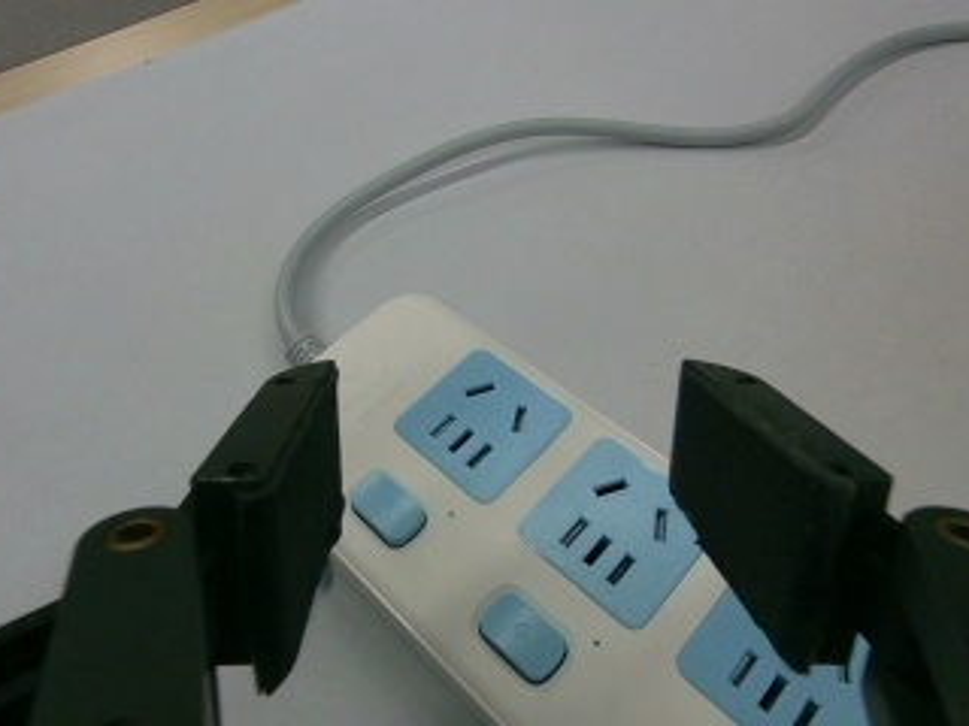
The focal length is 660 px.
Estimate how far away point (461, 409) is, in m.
0.171
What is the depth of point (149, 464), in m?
0.204
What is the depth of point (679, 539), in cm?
14.7
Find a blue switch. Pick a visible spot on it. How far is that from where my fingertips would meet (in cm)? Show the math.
Where the fingertips would meet: at (510, 407), depth ≈ 11.4 cm
Blue switch: at (513, 627), depth ≈ 13.7 cm
Ahead = object depth − fingertip depth = 13.7 − 11.4 = 2.3 cm
Right of the fingertips ≈ 0.3 cm
Down from the fingertips ≈ 4.8 cm
Straight-line distance = √(ahead² + right² + down²) = √(2.3² + 0.3² + 4.8²) = 5.3 cm
